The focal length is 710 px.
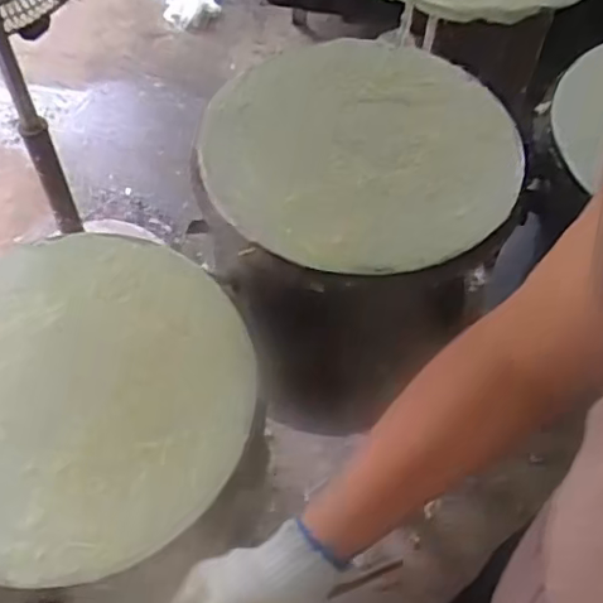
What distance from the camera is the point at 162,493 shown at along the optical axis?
0.659 meters

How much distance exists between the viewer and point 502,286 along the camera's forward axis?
108.2cm

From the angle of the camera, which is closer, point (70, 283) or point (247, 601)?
point (247, 601)

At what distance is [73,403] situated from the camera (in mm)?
698

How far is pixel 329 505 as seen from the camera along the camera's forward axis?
52.1 cm

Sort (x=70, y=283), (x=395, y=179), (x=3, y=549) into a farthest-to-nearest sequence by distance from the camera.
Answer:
1. (x=395, y=179)
2. (x=70, y=283)
3. (x=3, y=549)

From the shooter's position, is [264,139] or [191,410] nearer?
[191,410]

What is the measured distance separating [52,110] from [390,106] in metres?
1.524

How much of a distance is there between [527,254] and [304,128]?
1.292ft

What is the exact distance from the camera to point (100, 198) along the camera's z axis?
1.966 m

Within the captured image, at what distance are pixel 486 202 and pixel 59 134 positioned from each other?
1.593 m

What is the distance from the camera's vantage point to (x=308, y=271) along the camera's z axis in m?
0.796

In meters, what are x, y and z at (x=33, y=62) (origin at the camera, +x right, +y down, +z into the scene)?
(-0.932, -0.830, 2.420)

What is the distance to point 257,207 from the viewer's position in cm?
84.0

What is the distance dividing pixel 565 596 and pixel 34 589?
1.558ft

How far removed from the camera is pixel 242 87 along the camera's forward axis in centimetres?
95.5

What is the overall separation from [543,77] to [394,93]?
390 millimetres

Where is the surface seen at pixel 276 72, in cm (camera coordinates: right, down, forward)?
(-3.5, -31.1, 97.7)

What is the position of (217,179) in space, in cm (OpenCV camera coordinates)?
(-10.1, -14.4, 84.1)

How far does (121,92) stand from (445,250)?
1639mm

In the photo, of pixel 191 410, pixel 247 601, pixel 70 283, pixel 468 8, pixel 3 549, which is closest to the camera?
pixel 247 601

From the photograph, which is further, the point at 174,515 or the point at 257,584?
the point at 174,515

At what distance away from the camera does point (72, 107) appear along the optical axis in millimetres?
2134
